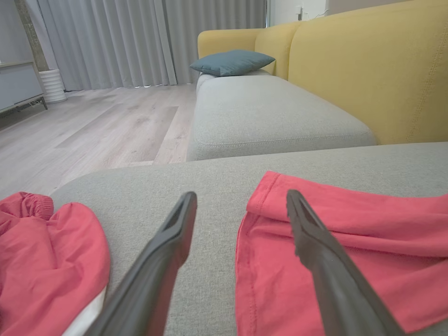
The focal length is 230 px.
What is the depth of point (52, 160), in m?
1.338
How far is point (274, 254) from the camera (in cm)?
23.4
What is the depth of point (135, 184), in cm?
38.4
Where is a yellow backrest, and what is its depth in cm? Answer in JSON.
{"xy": [413, 62], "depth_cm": 57.0}
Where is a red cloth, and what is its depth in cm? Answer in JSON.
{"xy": [442, 250], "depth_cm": 20.3}
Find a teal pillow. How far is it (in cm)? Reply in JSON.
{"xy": [234, 62], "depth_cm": 159.3}
